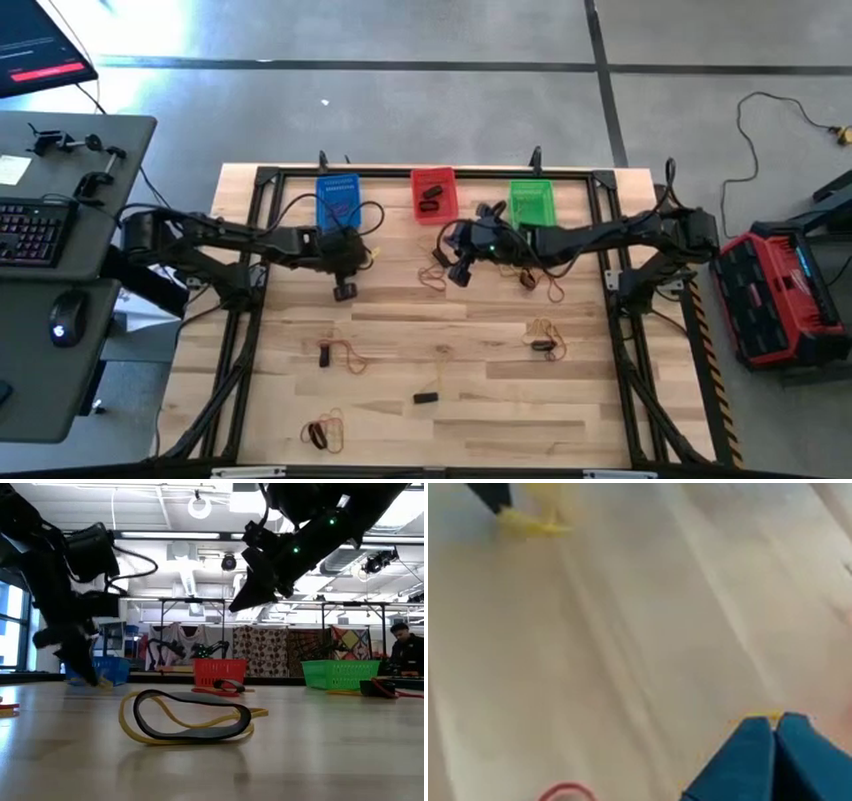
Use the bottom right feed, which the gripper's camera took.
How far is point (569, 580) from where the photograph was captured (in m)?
0.305

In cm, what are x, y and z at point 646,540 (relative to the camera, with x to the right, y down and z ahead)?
(0.5, -5.3, 32.2)

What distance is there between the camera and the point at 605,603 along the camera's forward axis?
298 mm

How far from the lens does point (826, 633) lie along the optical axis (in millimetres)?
291

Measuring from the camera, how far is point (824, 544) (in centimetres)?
32.6

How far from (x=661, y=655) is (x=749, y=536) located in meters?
0.092

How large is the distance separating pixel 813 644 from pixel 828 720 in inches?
1.61

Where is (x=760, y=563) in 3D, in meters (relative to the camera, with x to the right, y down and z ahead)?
(0.063, -0.041, 0.316)

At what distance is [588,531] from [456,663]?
98mm

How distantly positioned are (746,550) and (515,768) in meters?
0.161

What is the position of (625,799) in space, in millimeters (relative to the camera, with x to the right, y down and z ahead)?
(-5, 61, 241)

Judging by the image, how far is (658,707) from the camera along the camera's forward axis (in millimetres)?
265

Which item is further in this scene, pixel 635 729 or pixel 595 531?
pixel 595 531

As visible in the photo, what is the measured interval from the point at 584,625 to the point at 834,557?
13.8 centimetres

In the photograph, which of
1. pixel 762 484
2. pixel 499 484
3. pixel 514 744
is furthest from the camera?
pixel 762 484

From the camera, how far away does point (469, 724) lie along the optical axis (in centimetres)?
25.9

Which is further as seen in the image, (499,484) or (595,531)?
(595,531)

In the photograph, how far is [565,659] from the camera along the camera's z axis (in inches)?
10.97

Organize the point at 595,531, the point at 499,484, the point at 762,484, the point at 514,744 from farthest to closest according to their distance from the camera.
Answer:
1. the point at 762,484
2. the point at 595,531
3. the point at 499,484
4. the point at 514,744

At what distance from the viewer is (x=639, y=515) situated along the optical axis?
0.334m

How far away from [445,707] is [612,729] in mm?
69

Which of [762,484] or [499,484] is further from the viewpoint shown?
[762,484]

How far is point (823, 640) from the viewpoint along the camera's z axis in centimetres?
28.8
